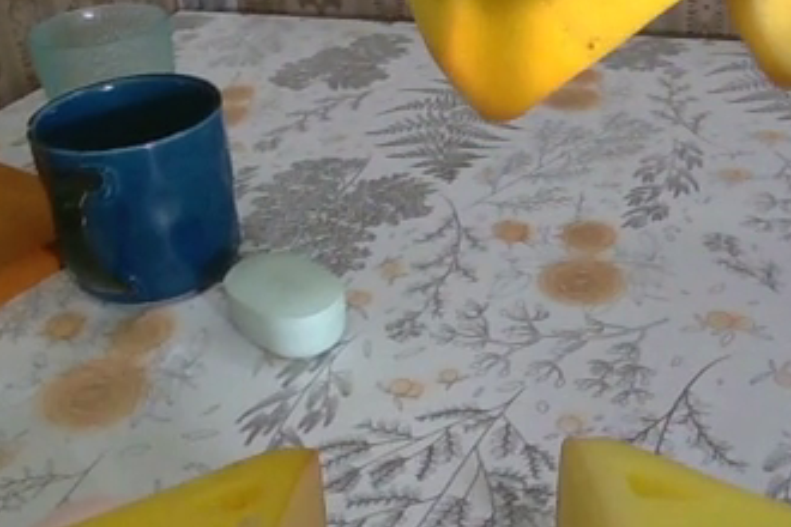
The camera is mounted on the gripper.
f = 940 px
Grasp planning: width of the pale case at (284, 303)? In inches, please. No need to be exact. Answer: About 2 in.
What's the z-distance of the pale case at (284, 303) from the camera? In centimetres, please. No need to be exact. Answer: About 39 cm.
